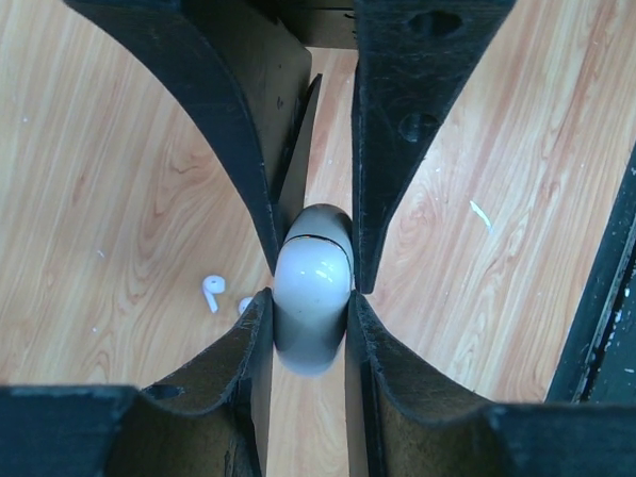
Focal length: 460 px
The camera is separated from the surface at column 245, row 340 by ten centimetres.
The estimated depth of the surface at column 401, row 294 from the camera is forty centimetres.
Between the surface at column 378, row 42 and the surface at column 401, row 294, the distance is thirty-four centimetres.
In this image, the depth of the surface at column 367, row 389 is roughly nine centimetres.
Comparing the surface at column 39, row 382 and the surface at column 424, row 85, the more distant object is the surface at column 39, row 382.
